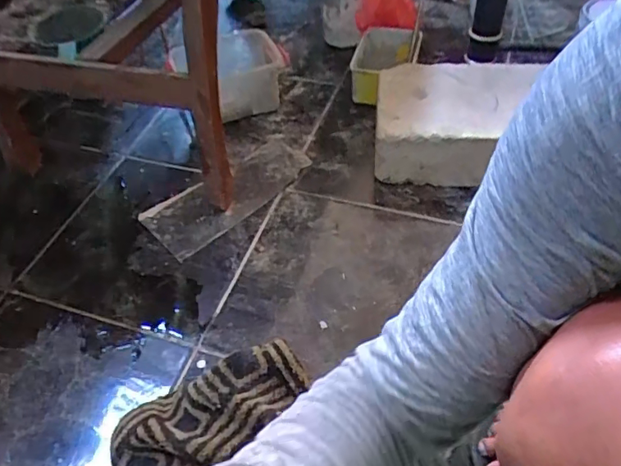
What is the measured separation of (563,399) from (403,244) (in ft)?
1.745

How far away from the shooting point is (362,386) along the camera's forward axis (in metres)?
0.321

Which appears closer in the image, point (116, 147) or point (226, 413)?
point (226, 413)

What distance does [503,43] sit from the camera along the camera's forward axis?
2.828 ft

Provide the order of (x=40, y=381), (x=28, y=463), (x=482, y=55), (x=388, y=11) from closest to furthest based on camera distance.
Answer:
(x=28, y=463) < (x=40, y=381) < (x=482, y=55) < (x=388, y=11)

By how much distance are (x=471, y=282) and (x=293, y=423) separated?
0.128m

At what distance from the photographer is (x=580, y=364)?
22.0 centimetres

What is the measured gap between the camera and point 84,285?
29.25 inches

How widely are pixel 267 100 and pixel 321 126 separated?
143 mm

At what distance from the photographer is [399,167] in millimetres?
781

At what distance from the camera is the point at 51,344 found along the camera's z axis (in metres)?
0.693

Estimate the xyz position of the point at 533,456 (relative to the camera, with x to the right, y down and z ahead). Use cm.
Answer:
(9.6, 9.6, 22.6)

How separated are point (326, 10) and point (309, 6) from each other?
0.162m

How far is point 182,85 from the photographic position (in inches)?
27.47

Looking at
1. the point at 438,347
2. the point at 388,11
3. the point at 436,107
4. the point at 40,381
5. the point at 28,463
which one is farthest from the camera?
the point at 388,11

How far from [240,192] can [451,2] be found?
0.568 metres

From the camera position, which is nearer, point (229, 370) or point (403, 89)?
point (229, 370)

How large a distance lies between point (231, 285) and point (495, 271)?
1.649ft

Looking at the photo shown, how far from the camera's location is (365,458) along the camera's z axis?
29.4cm

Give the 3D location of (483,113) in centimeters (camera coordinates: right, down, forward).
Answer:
(25.1, -17.3, 76.5)

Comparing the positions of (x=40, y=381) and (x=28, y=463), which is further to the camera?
(x=40, y=381)

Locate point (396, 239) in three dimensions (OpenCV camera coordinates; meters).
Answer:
(0.123, 0.009, 0.754)

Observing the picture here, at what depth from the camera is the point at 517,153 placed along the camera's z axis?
0.258 meters
